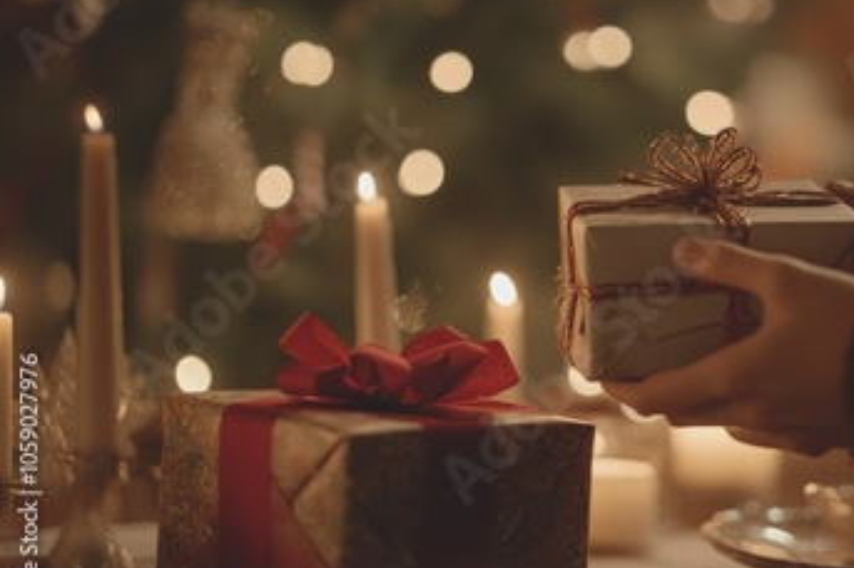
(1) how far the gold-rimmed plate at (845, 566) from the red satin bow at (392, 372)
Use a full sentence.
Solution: The estimated distance from the red satin bow at (392, 372) to the gold-rimmed plate at (845, 566) is 0.30 m.
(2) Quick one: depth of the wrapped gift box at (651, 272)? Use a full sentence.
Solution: The camera sees the wrapped gift box at (651, 272) at a depth of 1.45 m.
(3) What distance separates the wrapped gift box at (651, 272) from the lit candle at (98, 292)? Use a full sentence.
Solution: As the crow flies, the wrapped gift box at (651, 272) to the lit candle at (98, 292) is 0.33 m.
